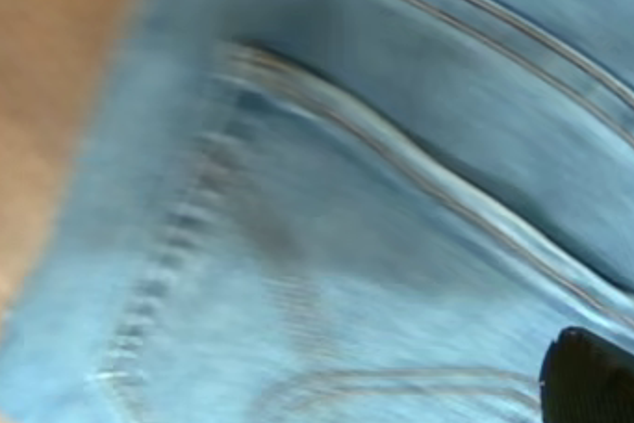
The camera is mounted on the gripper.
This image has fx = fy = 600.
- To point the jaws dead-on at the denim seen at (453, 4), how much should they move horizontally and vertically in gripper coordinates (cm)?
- Right 5.7 cm, up 2.9 cm
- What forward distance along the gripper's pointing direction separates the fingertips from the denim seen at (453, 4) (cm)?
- Roughly 10.6 cm
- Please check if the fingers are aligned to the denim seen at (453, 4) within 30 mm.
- No
